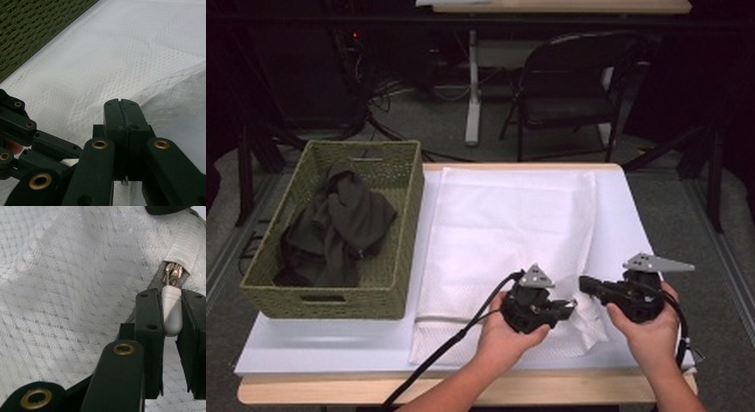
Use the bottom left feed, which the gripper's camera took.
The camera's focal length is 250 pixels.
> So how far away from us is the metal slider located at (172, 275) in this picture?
4.7 inches.
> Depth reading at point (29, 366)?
6.3 inches.
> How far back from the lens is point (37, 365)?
6.3 inches.
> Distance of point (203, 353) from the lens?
2.9 inches.
